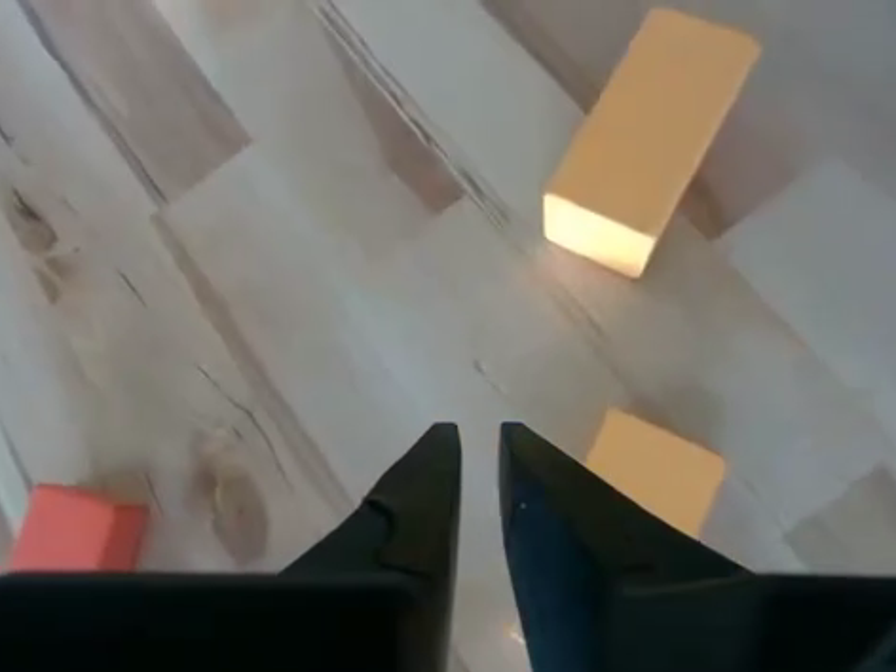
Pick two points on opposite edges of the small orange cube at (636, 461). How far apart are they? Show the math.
Actual size ≈ 3.1 cm
Endpoints: (594, 442), (714, 499)
Size in pixels = √((714 − 594)² + (499 − 442)²) = 133 px
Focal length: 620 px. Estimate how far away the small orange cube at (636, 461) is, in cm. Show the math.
Distance = focal length × actual size / size in pixels = 620 × 3.1 / 133 = 14.5 cm
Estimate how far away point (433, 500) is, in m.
0.075
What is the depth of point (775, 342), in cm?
16.3
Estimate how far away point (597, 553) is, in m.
0.064
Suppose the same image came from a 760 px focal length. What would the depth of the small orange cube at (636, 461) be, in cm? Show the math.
Distance = focal length × actual size / size in pixels = 760 × 3.1 / 133 = 17.7 cm
